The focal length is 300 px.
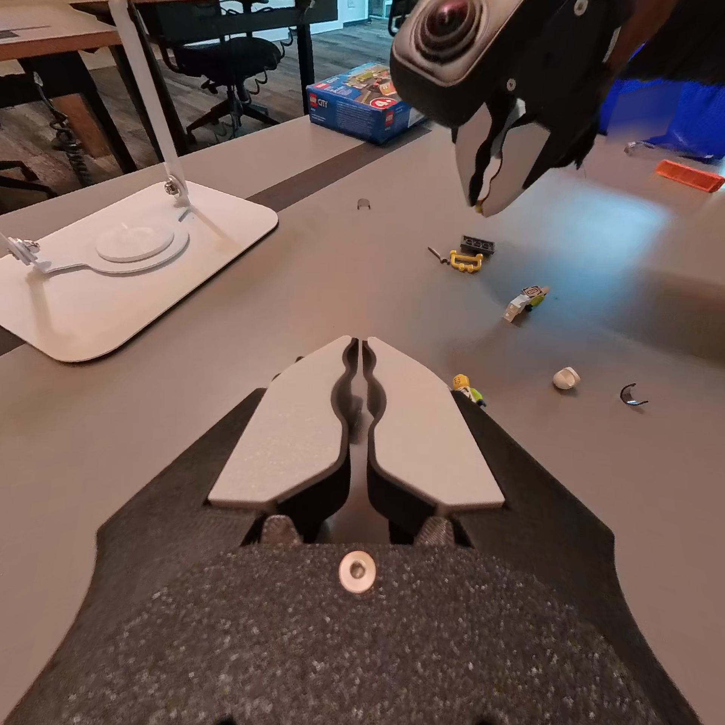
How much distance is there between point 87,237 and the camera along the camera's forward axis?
281mm

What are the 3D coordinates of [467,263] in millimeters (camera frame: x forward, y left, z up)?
(285, -98, 93)

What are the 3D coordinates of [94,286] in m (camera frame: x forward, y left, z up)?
(0.245, 0.216, 0.061)

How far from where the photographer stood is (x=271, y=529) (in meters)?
0.058

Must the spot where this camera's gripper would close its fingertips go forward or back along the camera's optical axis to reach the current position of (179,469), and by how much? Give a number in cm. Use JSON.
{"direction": "back", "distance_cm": 7.5}

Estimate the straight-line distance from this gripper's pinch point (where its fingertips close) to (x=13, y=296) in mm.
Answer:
289

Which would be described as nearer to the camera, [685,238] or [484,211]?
[484,211]

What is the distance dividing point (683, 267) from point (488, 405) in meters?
0.269

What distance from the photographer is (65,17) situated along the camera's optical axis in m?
1.079

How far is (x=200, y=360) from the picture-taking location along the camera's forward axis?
21.3cm

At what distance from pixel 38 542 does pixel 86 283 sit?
0.192 m

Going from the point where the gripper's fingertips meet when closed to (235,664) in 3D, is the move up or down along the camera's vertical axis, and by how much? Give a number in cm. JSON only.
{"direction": "down", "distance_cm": 4.9}

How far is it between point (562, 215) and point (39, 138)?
10.698 ft

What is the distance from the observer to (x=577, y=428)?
0.626 feet

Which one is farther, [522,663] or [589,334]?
[589,334]

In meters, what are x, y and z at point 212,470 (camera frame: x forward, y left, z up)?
(0.069, 0.034, -0.025)

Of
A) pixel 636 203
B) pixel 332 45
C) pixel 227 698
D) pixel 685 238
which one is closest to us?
pixel 227 698

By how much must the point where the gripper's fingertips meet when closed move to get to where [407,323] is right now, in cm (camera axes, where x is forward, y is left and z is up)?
(9.6, -3.6, 2.2)

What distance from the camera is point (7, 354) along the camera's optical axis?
21.0 cm

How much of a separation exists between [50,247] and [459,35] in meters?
0.353

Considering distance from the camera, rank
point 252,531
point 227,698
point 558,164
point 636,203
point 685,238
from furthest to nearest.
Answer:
point 636,203 → point 685,238 → point 558,164 → point 252,531 → point 227,698

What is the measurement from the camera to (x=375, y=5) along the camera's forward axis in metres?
4.661

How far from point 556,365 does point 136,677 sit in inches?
9.83

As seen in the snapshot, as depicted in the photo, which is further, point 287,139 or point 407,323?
point 287,139

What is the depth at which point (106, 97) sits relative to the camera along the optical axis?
8.326 feet

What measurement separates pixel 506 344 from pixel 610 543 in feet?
0.426

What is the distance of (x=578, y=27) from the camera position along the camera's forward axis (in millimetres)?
142
